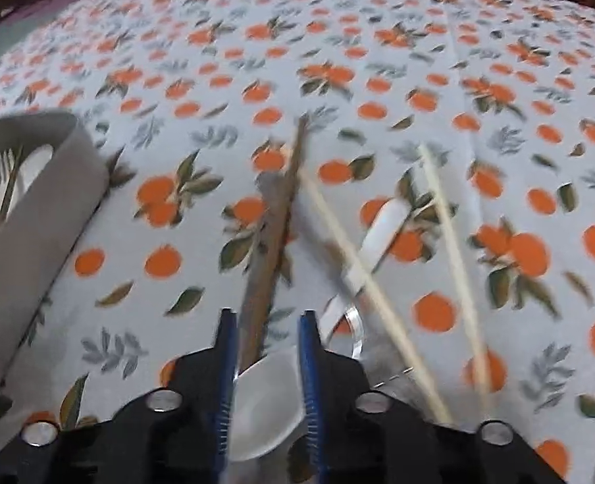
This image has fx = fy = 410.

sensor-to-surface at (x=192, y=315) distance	19.1 centimetres
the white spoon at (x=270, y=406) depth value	14.9 centimetres
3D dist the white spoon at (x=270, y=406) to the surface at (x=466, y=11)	48.1 centimetres
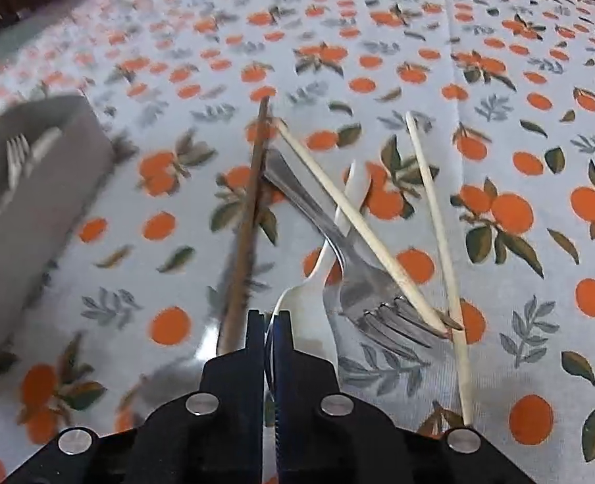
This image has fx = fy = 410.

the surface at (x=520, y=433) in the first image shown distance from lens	14.1 centimetres
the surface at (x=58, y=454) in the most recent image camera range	6.0 centimetres
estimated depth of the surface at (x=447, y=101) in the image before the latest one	28.5 centimetres
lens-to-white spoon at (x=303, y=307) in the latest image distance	18.3 centimetres
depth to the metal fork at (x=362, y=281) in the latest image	18.8 centimetres
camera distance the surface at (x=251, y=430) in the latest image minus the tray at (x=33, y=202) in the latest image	-12.6 centimetres
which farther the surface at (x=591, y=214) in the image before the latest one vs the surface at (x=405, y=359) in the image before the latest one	The surface at (x=591, y=214) in the image before the latest one
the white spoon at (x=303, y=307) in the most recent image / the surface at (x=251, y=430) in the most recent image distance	10.8 centimetres
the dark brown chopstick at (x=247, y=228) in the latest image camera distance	21.7 centimetres
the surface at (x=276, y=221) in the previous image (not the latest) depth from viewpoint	22.4 centimetres
